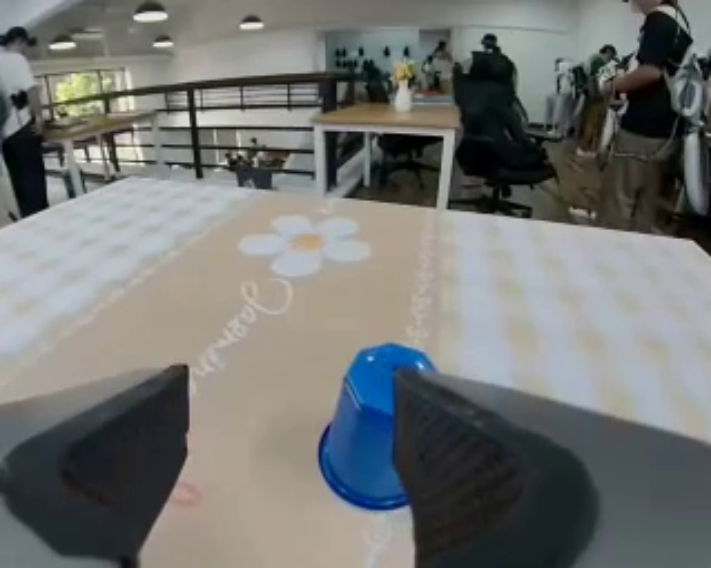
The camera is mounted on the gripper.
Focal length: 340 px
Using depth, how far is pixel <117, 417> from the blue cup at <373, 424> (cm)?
roughly 12 cm

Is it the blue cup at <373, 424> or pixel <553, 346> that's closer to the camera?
the blue cup at <373, 424>

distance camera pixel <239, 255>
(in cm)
roughly 41 cm

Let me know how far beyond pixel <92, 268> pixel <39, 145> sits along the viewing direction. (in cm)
roughly 118 cm

